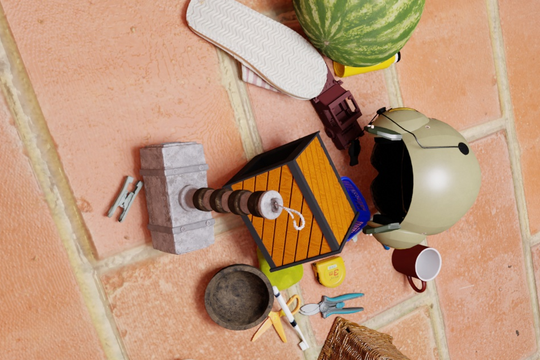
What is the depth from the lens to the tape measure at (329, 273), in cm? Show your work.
Edges: (315, 277), (345, 268)
Real span parallel to the image plane ≈ 6.3 cm
Span in the image = √((345 − 315)² + (277 − 268)²) = 31 px
Focal length ≈ 520 px
Depth = focal length × real span / span in the image = 520 × 6.3 / 31 = 105.7 cm
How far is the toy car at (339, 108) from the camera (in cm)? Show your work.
Edges: (328, 67), (362, 136)
Real span parallel to the image plane ≈ 14.8 cm
Span in the image = √((362 − 328)² + (136 − 67)²) = 77 px
Depth = focal length × real span / span in the image = 520 × 14.8 / 77 = 99.9 cm
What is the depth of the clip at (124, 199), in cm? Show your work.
Edges: (140, 180), (118, 221)
Real span parallel to the image plane ≈ 7.5 cm
Span in the image = √((140 − 118)² + (221 − 180)²) = 47 px
Depth = focal length × real span / span in the image = 520 × 7.5 / 47 = 83.0 cm
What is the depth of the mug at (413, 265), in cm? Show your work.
Edges: (391, 262), (441, 262)
Real span parallel to the image plane ≈ 11.0 cm
Span in the image = 441 − 391 = 50 px
Depth = focal length × real span / span in the image = 520 × 11.0 / 50 = 114.4 cm
